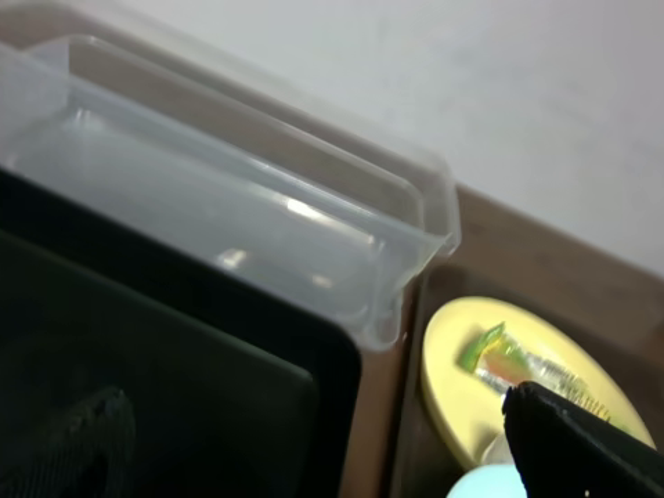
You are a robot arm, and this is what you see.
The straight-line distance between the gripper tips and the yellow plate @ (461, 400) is 24.6 centimetres.
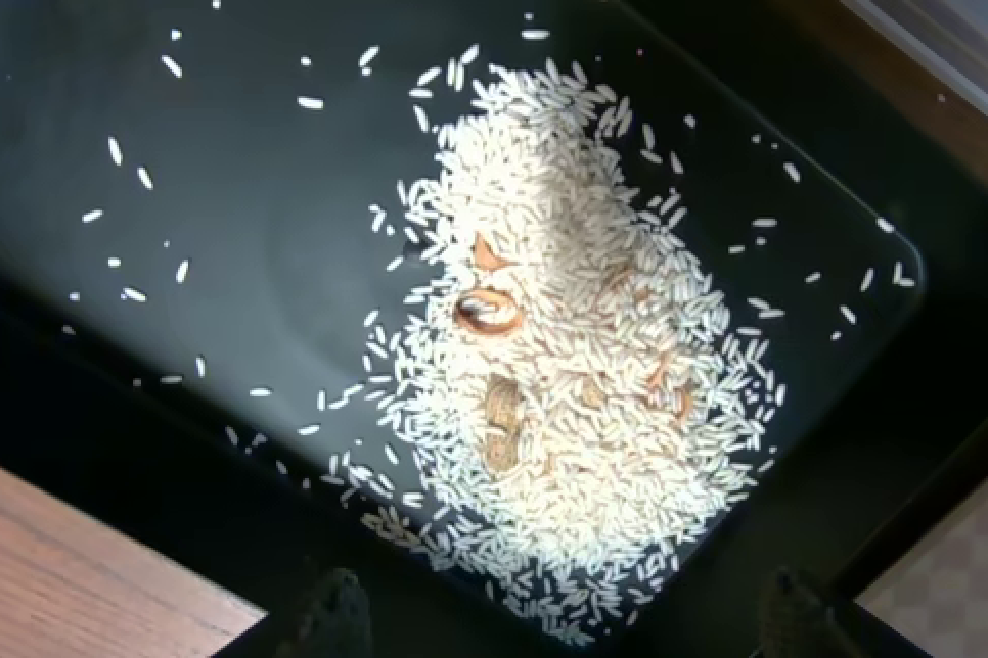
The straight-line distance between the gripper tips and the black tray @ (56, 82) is 18.2 centimetres.
